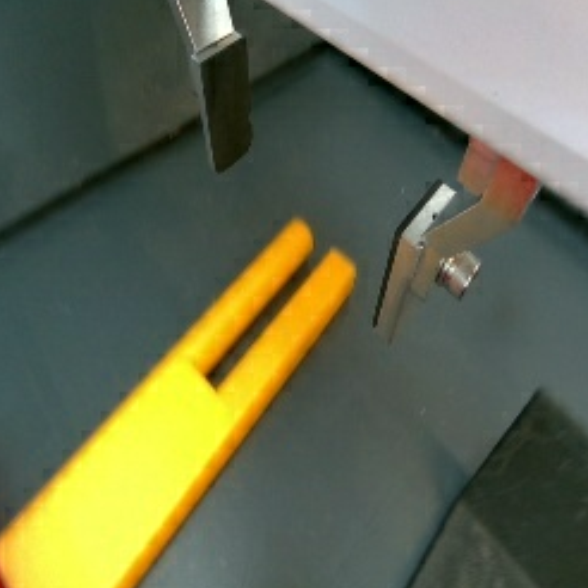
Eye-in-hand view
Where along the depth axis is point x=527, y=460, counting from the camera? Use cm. 12.5 centimetres, roughly.
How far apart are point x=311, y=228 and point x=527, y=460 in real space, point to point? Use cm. Estimated: 12.4 centimetres.
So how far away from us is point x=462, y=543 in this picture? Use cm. Maybe 13.0 centimetres.
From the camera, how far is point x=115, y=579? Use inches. 4.4 inches or so.
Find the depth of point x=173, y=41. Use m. Around 0.218 metres.
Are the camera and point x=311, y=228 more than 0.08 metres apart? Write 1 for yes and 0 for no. 1
